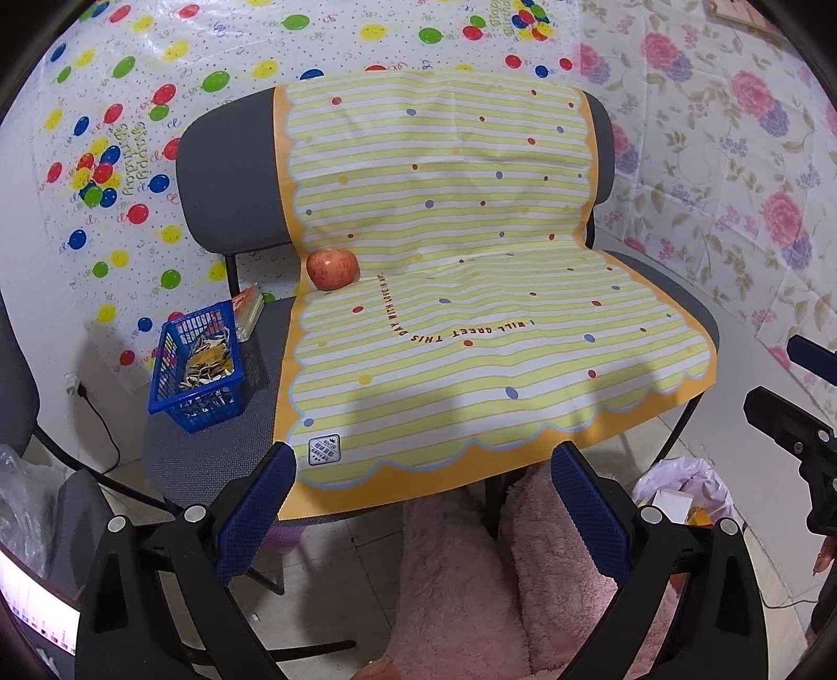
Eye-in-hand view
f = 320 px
Query: How far should the jaws open to grab the red apple at (332,269), in cm? Just the number.
Result: 8.2
Query: please estimate depth for the yellow striped cloth at (471,325)
I need it in cm. Just the number.
Result: 36.6
